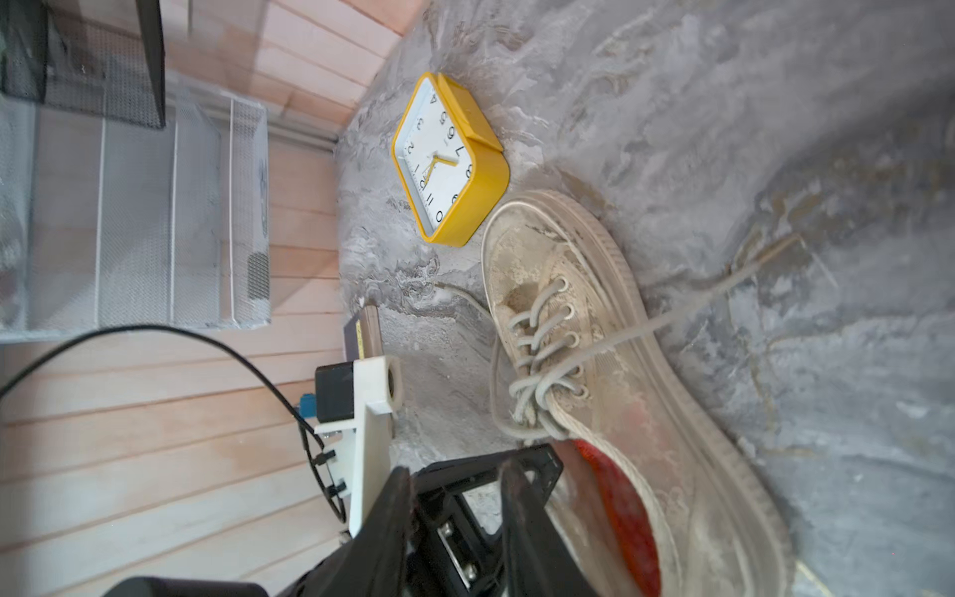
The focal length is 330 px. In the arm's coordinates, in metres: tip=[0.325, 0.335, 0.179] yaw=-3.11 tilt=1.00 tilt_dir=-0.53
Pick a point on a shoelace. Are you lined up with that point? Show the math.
Shoelace: pixel (538, 426)
Spot straight below the gripper: (666, 398)
Offset right in the picture ≈ -0.047 m
Offset up in the picture ≈ -0.018 m
Picture right, in the arm's axes = (cos(yaw), sin(yaw)) = (cos(-3.11), sin(-3.11)) = (-1.000, -0.032)
Picture up, in the arm's axes = (-sin(yaw), cos(yaw)) = (0.032, -1.000)
Move = offset right × picture right + offset up × picture up = -0.047 × (-1.000, -0.032) + (-0.018) × (0.032, -1.000) = (0.046, 0.020) m
New position = tip + move = (0.325, 0.335) + (0.046, 0.020) = (0.371, 0.355) m
Length of the move = √(0.046² + 0.020²) = 0.050 m
Lined up (within 0.02 m)? 0.050 ≥ 0.02, so no
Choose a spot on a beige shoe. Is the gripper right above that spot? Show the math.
Beige shoe: pixel (598, 388)
Spot straight below the gripper: (666, 398)
Offset right in the picture ≈ -0.025 m
Offset up in the picture ≈ 0.003 m
Picture right, in the arm's axes = (cos(yaw), sin(yaw)) = (cos(-3.11), sin(-3.11)) = (-1.000, -0.032)
Picture up, in the arm's axes = (-sin(yaw), cos(yaw)) = (0.032, -1.000)
Move = offset right × picture right + offset up × picture up = -0.025 × (-1.000, -0.032) + 0.003 × (0.032, -1.000) = (0.025, -0.002) m
New position = tip + move = (0.325, 0.335) + (0.025, -0.002) = (0.350, 0.333) m
Length of the move = √(0.025² + (-0.002)²) = 0.025 m
Lined up (within 0.02 m)? 0.025 ≥ 0.02, so no
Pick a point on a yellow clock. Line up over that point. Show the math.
Yellow clock: pixel (445, 148)
Spot straight below the gripper: (666, 398)
Offset right in the picture ≈ -0.196 m
Offset up in the picture ≈ 0.185 m
Picture right, in the arm's axes = (cos(yaw), sin(yaw)) = (cos(-3.11), sin(-3.11)) = (-1.000, -0.032)
Picture up, in the arm's axes = (-sin(yaw), cos(yaw)) = (0.032, -1.000)
Move = offset right × picture right + offset up × picture up = -0.196 × (-1.000, -0.032) + 0.185 × (0.032, -1.000) = (0.202, -0.179) m
New position = tip + move = (0.325, 0.335) + (0.202, -0.179) = (0.527, 0.156) m
Length of the move = √(0.202² + (-0.179)²) = 0.270 m
Already lined up (within 0.02 m)? 0.270 ≥ 0.02, so no
